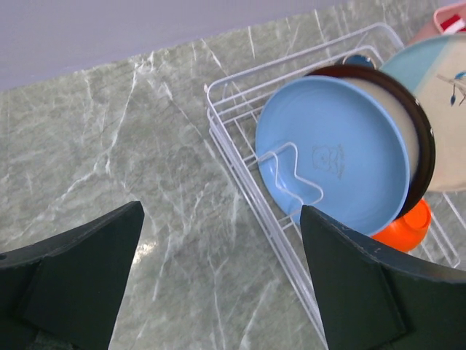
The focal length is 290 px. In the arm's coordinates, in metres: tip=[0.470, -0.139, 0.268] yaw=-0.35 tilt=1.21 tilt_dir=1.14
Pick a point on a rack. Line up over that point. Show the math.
Rack: at (237, 98)
Where the gripper would land: (187, 247)
Gap right in the image ≈ 0.065 m
Gap up in the image ≈ 0.234 m
Image right, in the arm's axes = (cos(yaw), sin(yaw)) = (cos(-0.35), sin(-0.35)) = (0.939, -0.343)
Image up, in the arm's axes = (-sin(yaw), cos(yaw)) = (0.343, 0.939)
Move = gap right × image right + gap up × image up = 0.065 × (0.939, -0.343) + 0.234 × (0.343, 0.939) = (0.141, 0.197) m
New position = tip + move = (0.470, -0.139) + (0.141, 0.197) = (0.611, 0.058) m
Distance to move = √(0.141² + 0.197²) = 0.242 m
Lined up before the move (within 0.02 m)? 0.242 ≥ 0.02, so no
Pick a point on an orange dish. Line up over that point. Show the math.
Orange dish: at (406, 231)
Where the gripper would land: (187, 247)
Gap right in the image ≈ 0.287 m
Gap up in the image ≈ 0.023 m
Image right, in the arm's axes = (cos(yaw), sin(yaw)) = (cos(-0.35), sin(-0.35)) = (0.939, -0.343)
Image up, in the arm's axes = (-sin(yaw), cos(yaw)) = (0.343, 0.939)
Move = gap right × image right + gap up × image up = 0.287 × (0.939, -0.343) + 0.023 × (0.343, 0.939) = (0.277, -0.077) m
New position = tip + move = (0.470, -0.139) + (0.277, -0.077) = (0.747, -0.216) m
Distance to move = √(0.277² + (-0.077)²) = 0.288 m
Lined up before the move (within 0.02 m)? 0.288 ≥ 0.02, so no
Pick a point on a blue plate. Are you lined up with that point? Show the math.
Blue plate: at (348, 141)
Where the gripper would land: (187, 247)
Gap right in the image ≈ 0.163 m
Gap up in the image ≈ 0.110 m
Image right, in the arm's axes = (cos(yaw), sin(yaw)) = (cos(-0.35), sin(-0.35)) = (0.939, -0.343)
Image up, in the arm's axes = (-sin(yaw), cos(yaw)) = (0.343, 0.939)
Move = gap right × image right + gap up × image up = 0.163 × (0.939, -0.343) + 0.110 × (0.343, 0.939) = (0.191, 0.047) m
New position = tip + move = (0.470, -0.139) + (0.191, 0.047) = (0.661, -0.092) m
Distance to move = √(0.191² + 0.047²) = 0.197 m
Lined up (within 0.02 m)? 0.197 ≥ 0.02, so no
